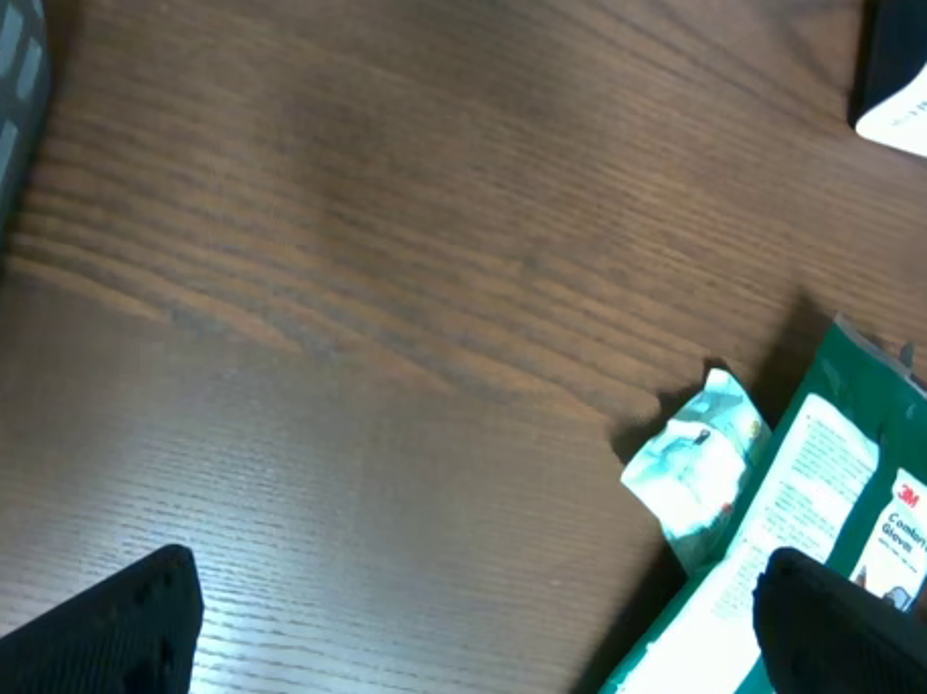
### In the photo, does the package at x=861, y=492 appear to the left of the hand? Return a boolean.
False

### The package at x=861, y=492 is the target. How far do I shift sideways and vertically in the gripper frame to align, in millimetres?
196 mm right, 135 mm down

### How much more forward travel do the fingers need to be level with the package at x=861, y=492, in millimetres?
191 mm

